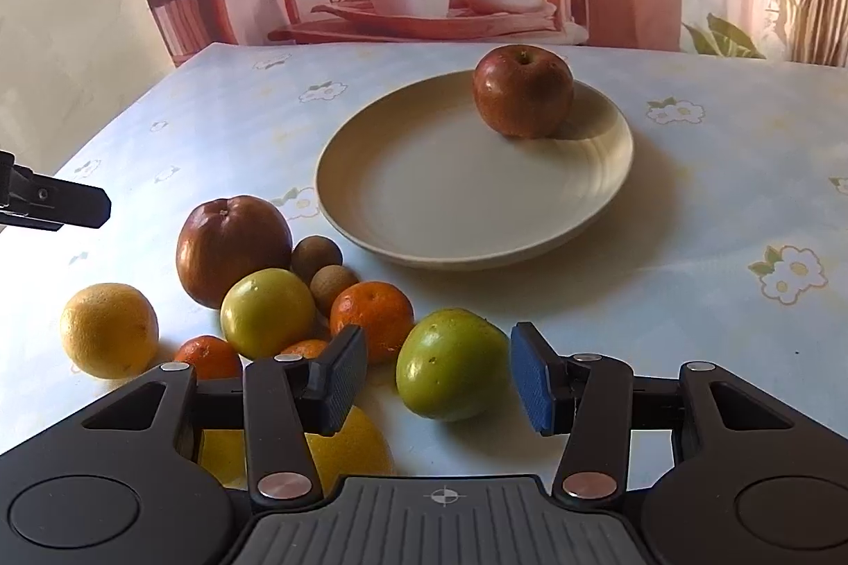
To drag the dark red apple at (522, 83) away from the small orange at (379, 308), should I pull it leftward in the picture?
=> No
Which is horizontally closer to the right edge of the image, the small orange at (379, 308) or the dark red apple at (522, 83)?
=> The dark red apple
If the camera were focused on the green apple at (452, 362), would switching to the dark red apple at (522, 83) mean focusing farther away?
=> Yes
